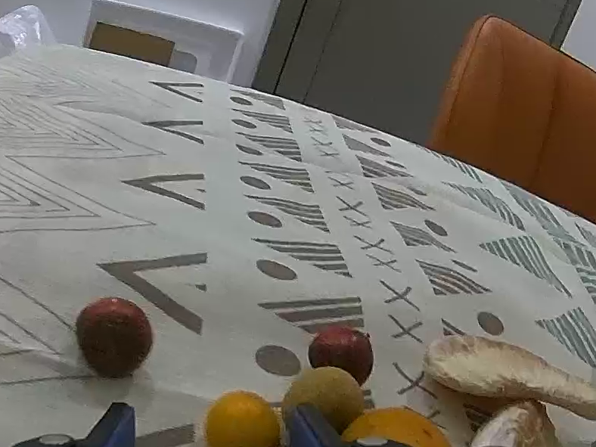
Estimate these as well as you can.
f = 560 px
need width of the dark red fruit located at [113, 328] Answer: 2.4 cm.
